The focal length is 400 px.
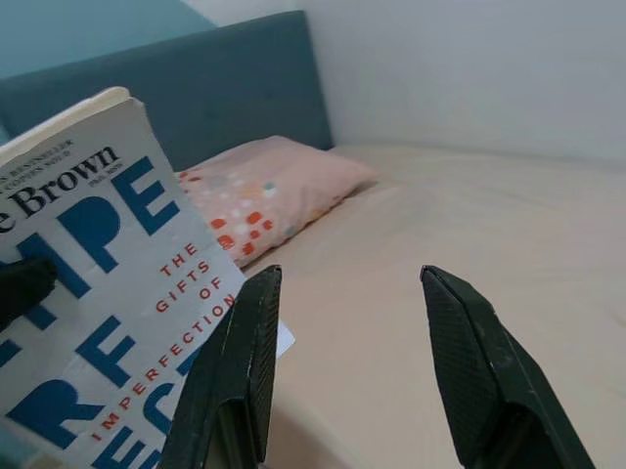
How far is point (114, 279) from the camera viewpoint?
198 millimetres

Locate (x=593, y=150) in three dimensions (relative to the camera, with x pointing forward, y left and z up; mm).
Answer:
(877, -625, 177)

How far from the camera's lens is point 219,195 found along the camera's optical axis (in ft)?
2.982

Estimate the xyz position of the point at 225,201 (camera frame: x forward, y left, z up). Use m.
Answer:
(0.896, 0.199, 0.064)

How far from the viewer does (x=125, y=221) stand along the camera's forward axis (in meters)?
0.196

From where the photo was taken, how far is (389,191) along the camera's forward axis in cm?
98.5

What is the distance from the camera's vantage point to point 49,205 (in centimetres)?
17.2

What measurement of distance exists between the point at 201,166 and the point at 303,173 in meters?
0.288

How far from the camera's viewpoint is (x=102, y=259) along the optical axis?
0.192m

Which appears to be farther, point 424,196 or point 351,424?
point 424,196

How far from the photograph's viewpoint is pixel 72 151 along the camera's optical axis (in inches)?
6.82

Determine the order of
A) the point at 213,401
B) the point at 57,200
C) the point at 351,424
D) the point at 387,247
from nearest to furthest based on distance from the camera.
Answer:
the point at 213,401 → the point at 57,200 → the point at 351,424 → the point at 387,247

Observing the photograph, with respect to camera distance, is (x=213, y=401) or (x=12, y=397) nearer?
(x=213, y=401)

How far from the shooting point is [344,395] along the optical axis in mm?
538

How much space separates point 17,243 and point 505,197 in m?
0.863

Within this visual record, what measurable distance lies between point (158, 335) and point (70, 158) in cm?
10.4

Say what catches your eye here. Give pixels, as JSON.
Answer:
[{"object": "teal headboard", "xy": [196, 89]}]

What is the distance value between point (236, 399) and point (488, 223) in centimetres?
81.3
